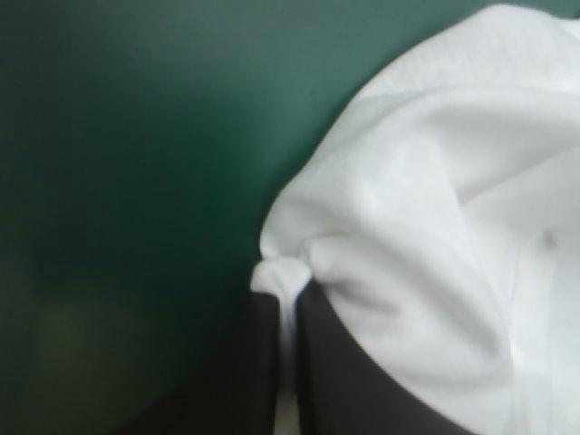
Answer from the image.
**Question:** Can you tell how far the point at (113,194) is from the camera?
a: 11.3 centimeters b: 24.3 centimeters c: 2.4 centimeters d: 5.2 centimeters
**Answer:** a

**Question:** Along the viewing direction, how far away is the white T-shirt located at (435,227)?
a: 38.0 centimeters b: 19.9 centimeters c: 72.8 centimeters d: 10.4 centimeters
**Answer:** d

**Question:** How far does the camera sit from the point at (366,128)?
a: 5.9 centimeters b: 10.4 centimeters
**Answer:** b

